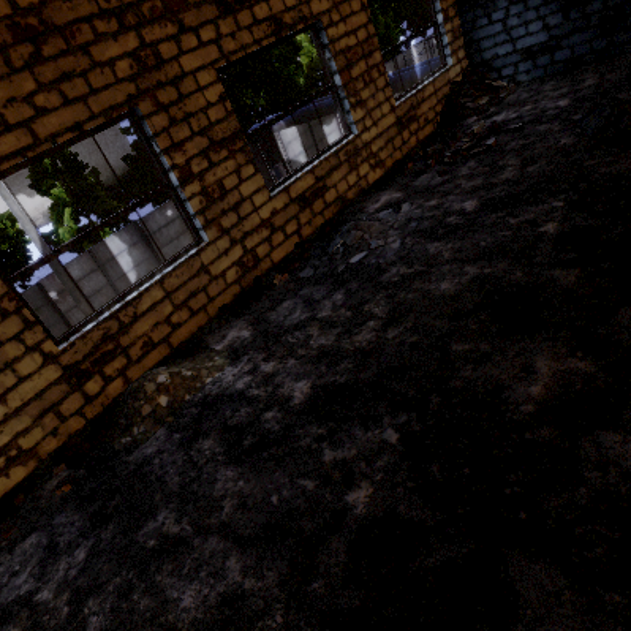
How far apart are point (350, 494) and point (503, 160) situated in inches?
293

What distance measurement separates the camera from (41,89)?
6.48 meters

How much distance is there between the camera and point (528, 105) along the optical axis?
1177cm

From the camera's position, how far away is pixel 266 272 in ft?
30.3

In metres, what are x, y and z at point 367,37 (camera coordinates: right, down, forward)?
(1.06, -5.66, 11.09)

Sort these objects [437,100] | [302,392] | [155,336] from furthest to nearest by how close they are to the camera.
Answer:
[437,100] > [155,336] > [302,392]

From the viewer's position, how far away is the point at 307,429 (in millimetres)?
4987

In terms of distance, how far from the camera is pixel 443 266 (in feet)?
22.5

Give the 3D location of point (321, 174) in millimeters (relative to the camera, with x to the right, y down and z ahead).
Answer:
(107, -2691, 10215)

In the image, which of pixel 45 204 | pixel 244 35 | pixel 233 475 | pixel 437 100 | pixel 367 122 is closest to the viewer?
pixel 233 475

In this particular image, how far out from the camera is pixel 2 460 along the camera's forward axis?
611cm

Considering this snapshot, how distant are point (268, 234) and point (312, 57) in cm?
3645

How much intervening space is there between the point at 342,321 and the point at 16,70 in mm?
4949

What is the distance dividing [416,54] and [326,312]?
4306 centimetres

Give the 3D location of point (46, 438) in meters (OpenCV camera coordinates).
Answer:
(-3.57, 1.66, 6.50)

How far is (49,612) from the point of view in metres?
4.15

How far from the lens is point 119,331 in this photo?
23.7ft

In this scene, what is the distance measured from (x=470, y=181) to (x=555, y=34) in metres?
6.20

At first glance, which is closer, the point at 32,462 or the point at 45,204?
the point at 32,462

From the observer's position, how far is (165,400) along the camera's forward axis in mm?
6371

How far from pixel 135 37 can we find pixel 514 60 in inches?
393

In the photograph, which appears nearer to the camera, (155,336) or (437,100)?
(155,336)

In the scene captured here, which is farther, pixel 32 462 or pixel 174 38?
pixel 174 38
